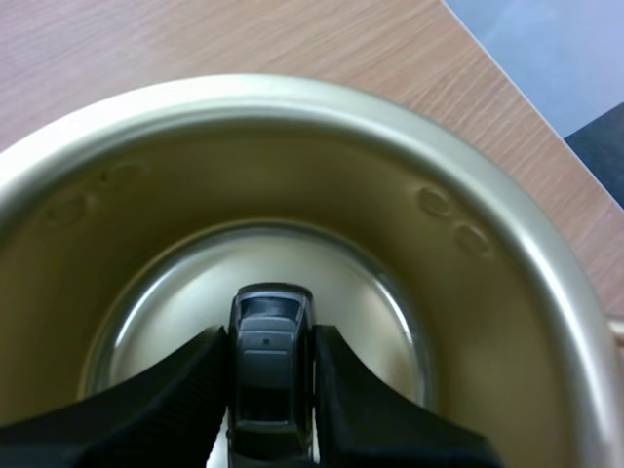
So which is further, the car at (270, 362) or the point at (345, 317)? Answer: The point at (345, 317)
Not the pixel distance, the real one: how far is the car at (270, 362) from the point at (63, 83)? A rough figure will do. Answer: 147 millimeters
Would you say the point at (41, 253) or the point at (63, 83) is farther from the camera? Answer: The point at (63, 83)
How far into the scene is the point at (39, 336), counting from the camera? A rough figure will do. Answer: 111 millimeters
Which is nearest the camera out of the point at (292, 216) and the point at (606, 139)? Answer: The point at (292, 216)
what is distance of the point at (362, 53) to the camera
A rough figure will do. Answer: 179 millimeters
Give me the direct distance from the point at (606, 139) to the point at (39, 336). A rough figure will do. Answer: 244 millimeters
